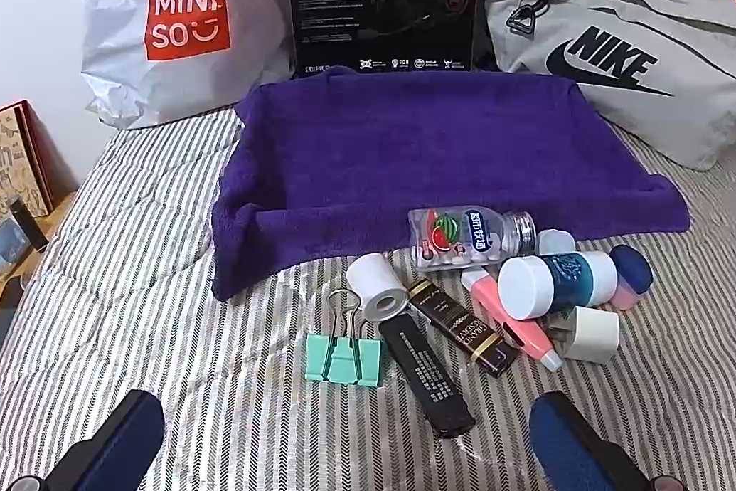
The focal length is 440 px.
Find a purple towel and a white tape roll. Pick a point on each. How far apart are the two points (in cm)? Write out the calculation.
Purple towel: pixel (332, 159), depth ≈ 36.7 cm
White tape roll: pixel (372, 277), depth ≈ 25.4 cm
Offset in the image plane ≈ 10.3 cm
Depth offset = 36.7 - 25.4 = 11.3 cm
Distance = √(offset in the image plane² + depth offset²) = √(10.3² + 11.3²) = 15.3 cm
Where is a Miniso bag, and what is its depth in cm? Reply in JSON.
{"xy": [182, 17], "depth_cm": 33.9}
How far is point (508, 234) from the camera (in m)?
0.258
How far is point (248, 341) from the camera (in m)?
0.259
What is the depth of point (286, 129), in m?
0.395
